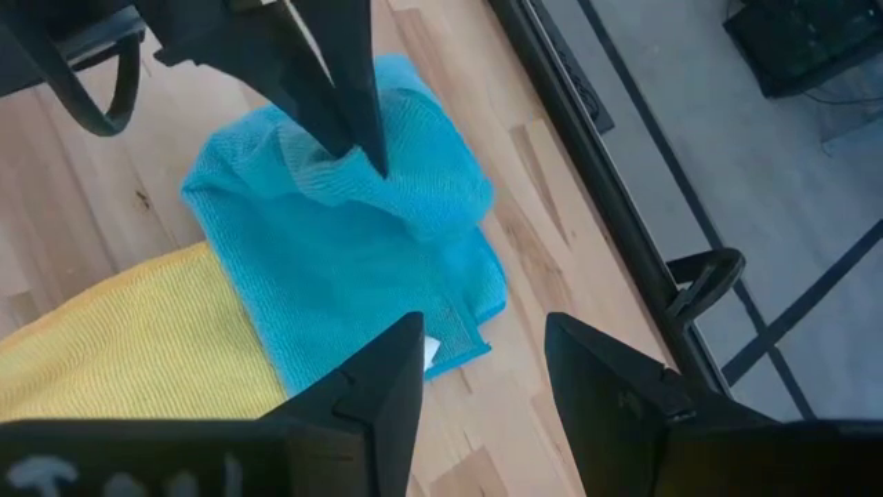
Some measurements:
Which way is the blue towel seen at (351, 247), left or right of the gripper jaws? Answer in a sentence.
Answer:
To center on the blue towel, the arm must translate left.
Determine if the end effector, advanced 9 cm along its pointing direction, would still be short of the blue towel. (Y/N)
Answer:
Y
